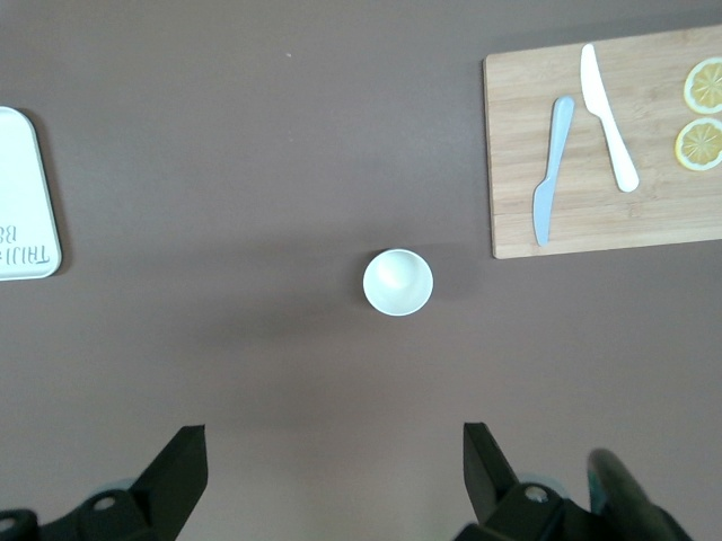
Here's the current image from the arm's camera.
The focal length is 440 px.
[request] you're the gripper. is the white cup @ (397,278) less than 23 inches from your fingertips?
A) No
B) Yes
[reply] B
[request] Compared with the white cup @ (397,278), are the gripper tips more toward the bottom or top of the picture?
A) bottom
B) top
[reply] A
